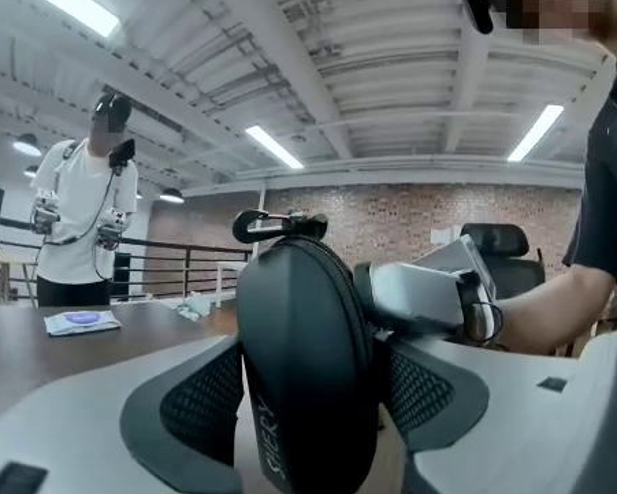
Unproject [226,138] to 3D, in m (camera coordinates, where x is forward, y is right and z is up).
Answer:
(3.393, -1.541, 2.000)

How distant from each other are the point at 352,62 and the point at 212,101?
7.100ft

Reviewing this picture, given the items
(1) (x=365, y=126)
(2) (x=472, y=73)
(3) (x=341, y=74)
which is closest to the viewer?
(2) (x=472, y=73)

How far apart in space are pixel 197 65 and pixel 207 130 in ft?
4.24

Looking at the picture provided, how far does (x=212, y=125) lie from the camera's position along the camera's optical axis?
9.956 ft

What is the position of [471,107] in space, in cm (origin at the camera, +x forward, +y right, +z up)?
(179.2, 199.8, 165.2)

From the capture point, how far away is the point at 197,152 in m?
3.80

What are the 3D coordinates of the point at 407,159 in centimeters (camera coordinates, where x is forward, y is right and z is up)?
(334.3, 180.1, 157.0)

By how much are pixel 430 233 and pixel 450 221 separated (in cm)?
45.8

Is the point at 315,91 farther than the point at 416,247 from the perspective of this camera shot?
No

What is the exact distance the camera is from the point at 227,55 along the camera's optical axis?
167.7 cm

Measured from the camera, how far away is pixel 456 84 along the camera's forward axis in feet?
5.32

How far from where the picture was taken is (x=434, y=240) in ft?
11.22

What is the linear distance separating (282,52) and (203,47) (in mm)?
979

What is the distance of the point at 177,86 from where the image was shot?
85.02 inches

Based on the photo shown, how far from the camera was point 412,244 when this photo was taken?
3586mm

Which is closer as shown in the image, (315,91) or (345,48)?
(345,48)

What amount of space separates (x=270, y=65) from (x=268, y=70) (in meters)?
0.10

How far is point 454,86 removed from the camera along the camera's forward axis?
5.493ft

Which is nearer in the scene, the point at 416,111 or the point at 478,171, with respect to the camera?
the point at 416,111

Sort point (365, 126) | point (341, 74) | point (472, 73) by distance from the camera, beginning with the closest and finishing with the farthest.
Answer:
point (472, 73) < point (341, 74) < point (365, 126)

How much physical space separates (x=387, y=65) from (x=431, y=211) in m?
2.68

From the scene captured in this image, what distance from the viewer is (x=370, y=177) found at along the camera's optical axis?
389.9 cm
